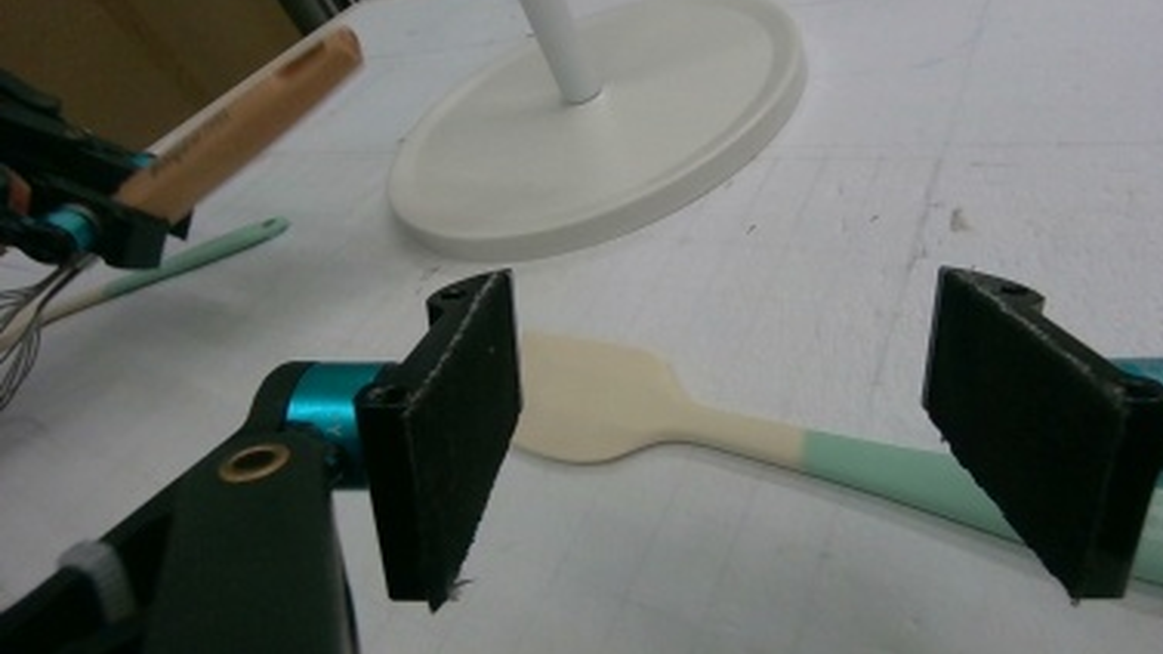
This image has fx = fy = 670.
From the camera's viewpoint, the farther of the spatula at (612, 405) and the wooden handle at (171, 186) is the wooden handle.
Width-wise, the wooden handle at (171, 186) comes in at 1.8 centimetres.
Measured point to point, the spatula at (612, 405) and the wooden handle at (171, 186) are 17.5 centimetres apart.
